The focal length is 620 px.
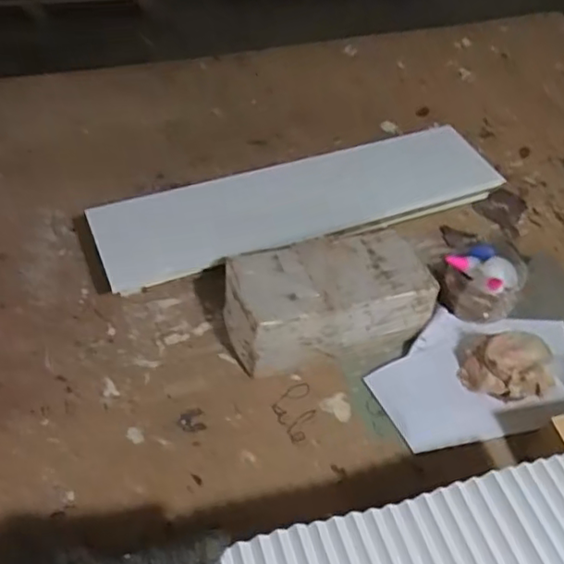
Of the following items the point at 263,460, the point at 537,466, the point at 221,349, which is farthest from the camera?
the point at 221,349

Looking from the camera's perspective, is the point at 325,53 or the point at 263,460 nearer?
the point at 263,460

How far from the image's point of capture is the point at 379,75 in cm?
118.0

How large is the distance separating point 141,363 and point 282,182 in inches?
13.08

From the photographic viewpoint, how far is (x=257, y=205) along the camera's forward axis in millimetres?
872

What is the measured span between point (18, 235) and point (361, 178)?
0.482 metres

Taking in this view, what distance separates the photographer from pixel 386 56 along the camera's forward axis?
1.180 m

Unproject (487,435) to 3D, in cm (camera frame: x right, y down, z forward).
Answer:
(22.4, 16.7, 67.7)

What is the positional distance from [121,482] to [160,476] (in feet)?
0.123

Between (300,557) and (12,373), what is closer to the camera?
(300,557)

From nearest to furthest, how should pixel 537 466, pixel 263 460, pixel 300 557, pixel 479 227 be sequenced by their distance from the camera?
pixel 300 557 → pixel 537 466 → pixel 263 460 → pixel 479 227

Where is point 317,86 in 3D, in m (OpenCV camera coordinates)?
(0.065, -0.358, 1.138)

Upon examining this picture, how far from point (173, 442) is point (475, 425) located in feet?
1.074

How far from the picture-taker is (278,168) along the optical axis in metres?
0.874

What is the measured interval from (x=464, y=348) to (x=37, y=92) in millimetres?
738

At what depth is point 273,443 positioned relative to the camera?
0.652 m

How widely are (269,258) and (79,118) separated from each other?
459 millimetres

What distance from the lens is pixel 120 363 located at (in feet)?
2.313

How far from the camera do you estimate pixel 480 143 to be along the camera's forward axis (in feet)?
3.271

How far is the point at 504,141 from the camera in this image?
99.6 centimetres

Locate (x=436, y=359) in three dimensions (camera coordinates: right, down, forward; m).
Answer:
(0.180, 0.090, 0.725)

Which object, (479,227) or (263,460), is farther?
(479,227)

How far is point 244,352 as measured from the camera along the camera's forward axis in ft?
2.245
